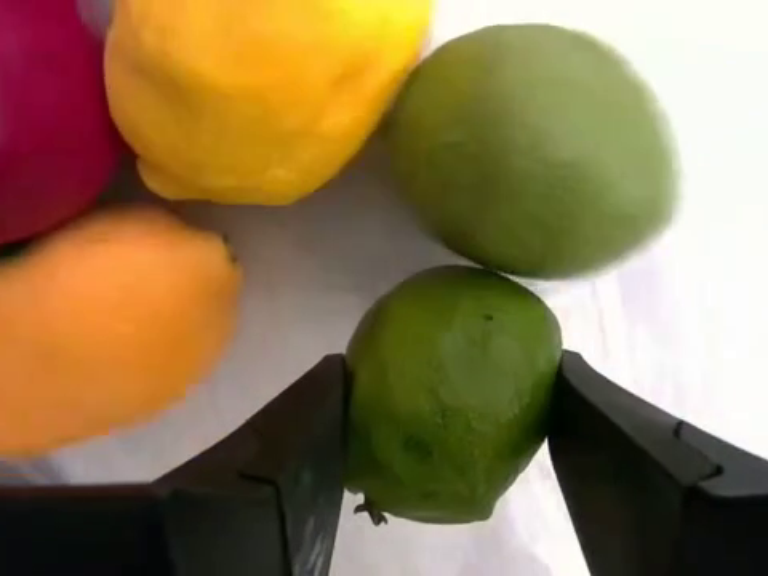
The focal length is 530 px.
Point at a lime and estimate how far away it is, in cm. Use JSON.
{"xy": [450, 392], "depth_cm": 9.0}
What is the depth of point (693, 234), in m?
0.144
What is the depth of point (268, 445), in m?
0.068
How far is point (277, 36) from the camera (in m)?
0.085
